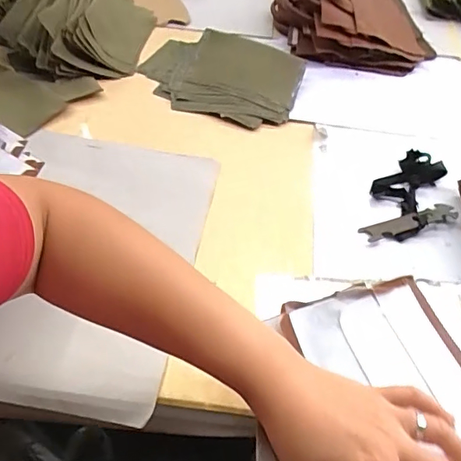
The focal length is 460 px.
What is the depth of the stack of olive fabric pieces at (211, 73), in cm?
76.1
